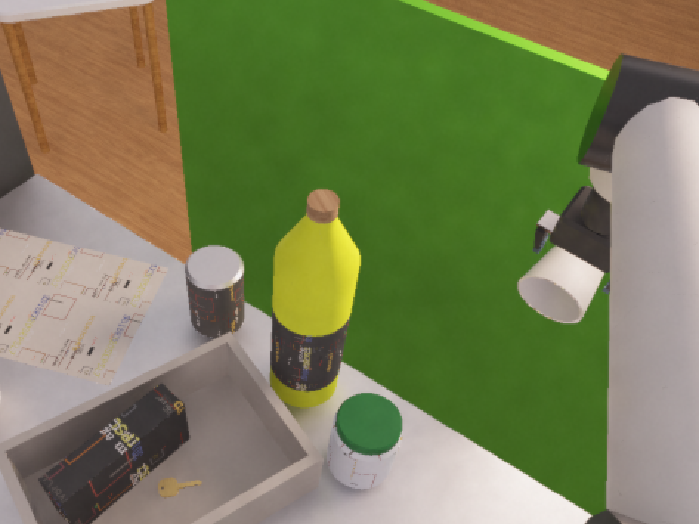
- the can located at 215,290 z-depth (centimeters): 82
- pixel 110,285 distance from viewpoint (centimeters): 94
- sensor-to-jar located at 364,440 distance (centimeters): 72
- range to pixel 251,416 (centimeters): 83
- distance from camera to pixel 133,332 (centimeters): 89
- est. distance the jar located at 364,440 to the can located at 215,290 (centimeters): 26
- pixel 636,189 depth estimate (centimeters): 48
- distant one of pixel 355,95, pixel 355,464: pixel 355,95
